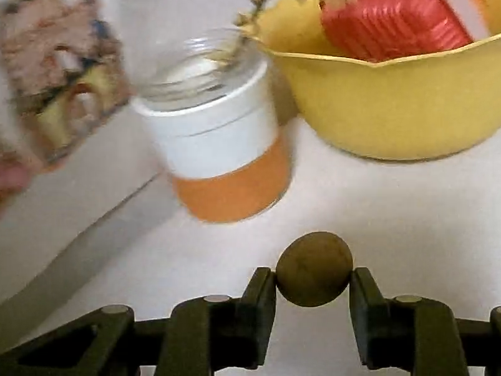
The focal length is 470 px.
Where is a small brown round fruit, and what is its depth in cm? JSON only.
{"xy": [315, 266], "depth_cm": 14.0}
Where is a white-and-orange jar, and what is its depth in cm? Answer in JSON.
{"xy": [204, 97], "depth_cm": 24.4}
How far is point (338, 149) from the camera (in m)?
0.343
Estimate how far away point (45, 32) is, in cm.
22.0
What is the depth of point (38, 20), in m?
0.215
